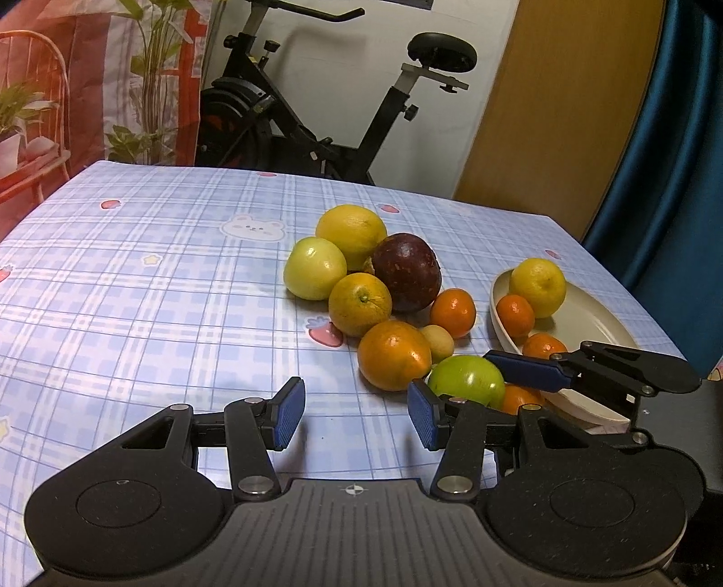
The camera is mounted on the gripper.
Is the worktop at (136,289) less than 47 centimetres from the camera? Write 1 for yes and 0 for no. 1
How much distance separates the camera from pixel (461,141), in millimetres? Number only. 1163
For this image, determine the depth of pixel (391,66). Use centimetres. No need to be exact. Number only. 103
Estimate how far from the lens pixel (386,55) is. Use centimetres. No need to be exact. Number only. 101
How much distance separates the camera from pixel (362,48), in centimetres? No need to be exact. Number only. 101
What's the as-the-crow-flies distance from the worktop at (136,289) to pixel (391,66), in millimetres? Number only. 1238
